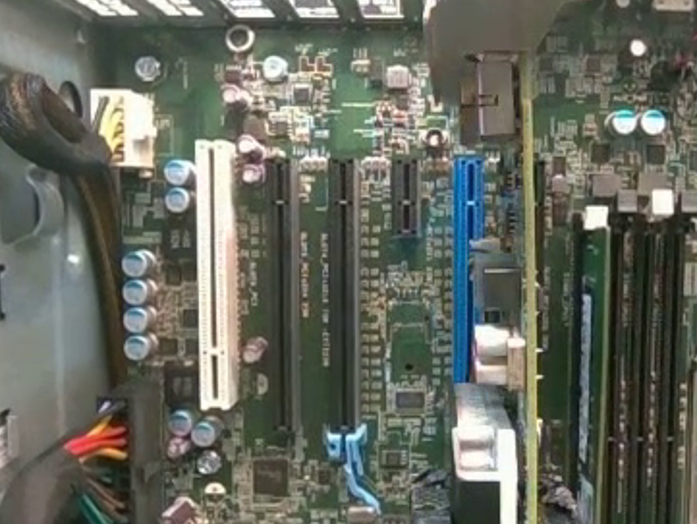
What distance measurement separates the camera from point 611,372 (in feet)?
0.81

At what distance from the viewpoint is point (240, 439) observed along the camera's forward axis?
26.5 centimetres

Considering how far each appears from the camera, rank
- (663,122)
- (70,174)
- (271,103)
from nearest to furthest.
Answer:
(70,174) < (663,122) < (271,103)

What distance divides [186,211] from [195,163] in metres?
0.02

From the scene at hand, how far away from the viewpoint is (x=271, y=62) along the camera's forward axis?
25.6cm

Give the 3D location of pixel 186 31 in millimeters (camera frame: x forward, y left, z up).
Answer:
(258, 52, 75)

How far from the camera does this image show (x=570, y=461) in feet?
0.82

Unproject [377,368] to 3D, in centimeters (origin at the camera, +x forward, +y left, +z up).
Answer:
(25.9, -1.0, -3.6)

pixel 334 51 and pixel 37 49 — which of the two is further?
pixel 334 51

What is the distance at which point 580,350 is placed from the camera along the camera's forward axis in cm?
24.6

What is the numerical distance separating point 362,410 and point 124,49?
142 millimetres

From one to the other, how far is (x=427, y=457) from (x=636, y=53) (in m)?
0.15

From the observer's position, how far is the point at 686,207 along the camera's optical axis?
0.744 feet

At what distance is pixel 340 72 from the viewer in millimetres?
254

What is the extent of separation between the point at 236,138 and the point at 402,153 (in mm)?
55

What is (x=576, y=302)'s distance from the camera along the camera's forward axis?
0.25 meters

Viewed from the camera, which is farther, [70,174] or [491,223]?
[491,223]

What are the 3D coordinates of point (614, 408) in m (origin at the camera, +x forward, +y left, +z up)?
(0.245, -0.089, -0.049)

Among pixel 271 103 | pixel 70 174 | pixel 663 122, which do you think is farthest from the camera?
pixel 271 103

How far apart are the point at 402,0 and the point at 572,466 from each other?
161 millimetres

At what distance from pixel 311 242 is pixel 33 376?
9.1 centimetres

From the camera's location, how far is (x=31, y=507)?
8.09 inches

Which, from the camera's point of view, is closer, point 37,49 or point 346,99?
point 37,49
